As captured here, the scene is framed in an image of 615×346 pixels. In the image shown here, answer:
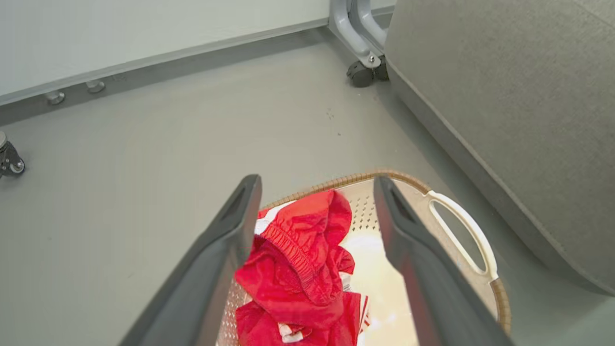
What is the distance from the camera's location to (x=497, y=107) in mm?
363

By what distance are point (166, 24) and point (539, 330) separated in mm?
844

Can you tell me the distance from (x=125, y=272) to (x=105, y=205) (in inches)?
5.30

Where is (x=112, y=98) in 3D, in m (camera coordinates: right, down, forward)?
(-0.446, -0.172, 0.634)

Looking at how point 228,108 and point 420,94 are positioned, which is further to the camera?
point 228,108

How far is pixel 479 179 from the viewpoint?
1.447ft

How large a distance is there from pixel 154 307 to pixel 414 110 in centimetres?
55.7

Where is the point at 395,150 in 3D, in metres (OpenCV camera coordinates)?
(0.181, -0.046, 0.569)

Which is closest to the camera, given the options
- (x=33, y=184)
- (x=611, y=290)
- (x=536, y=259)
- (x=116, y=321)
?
(x=611, y=290)

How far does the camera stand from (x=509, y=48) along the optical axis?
329 millimetres

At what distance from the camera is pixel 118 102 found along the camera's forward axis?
628 mm

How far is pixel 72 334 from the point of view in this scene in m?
0.385

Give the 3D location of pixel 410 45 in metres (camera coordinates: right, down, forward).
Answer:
(0.179, -0.221, 0.476)

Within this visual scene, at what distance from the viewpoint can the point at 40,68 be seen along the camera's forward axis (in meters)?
0.517

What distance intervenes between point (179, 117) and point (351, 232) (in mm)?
437

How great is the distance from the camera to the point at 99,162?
539 mm

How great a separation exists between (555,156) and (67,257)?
2.299 feet

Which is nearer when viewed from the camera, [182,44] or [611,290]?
[611,290]

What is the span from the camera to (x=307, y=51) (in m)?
0.741

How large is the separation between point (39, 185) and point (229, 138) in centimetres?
35.8

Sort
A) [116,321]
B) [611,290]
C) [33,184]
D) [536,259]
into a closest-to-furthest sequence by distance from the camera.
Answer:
[611,290] → [116,321] → [536,259] → [33,184]

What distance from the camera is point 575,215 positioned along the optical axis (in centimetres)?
31.3
